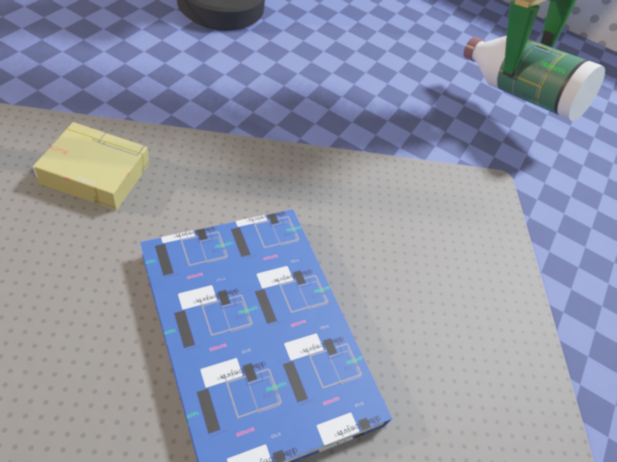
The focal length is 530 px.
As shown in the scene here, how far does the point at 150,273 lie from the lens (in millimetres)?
477

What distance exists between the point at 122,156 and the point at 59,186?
0.069 metres

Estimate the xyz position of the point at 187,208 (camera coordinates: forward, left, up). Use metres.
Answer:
(0.555, 0.126, 0.024)

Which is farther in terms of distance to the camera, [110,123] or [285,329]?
[110,123]

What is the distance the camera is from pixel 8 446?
396mm

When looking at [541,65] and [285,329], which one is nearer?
[285,329]

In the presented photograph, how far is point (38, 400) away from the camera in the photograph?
1.374 feet

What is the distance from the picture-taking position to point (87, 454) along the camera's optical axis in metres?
0.402

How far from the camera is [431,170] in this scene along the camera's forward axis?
0.649 m

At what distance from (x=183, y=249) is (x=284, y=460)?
0.684ft

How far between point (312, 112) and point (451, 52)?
11.11 inches

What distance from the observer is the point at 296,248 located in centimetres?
52.0

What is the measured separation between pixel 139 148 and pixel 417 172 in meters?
0.322

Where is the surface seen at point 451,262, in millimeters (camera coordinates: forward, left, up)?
(569, -154, -34)

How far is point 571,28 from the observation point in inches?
35.97

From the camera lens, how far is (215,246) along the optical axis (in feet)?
1.661

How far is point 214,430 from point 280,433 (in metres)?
0.051

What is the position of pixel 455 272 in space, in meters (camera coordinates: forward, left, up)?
(0.562, -0.156, -0.044)

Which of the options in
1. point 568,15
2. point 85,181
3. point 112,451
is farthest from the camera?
point 568,15

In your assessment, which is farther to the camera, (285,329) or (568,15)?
(568,15)

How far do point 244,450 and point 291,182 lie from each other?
29.9cm

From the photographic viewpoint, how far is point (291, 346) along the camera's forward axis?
1.501 feet

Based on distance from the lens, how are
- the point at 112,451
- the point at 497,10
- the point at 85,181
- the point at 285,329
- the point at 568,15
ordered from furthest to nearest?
the point at 497,10
the point at 568,15
the point at 85,181
the point at 285,329
the point at 112,451
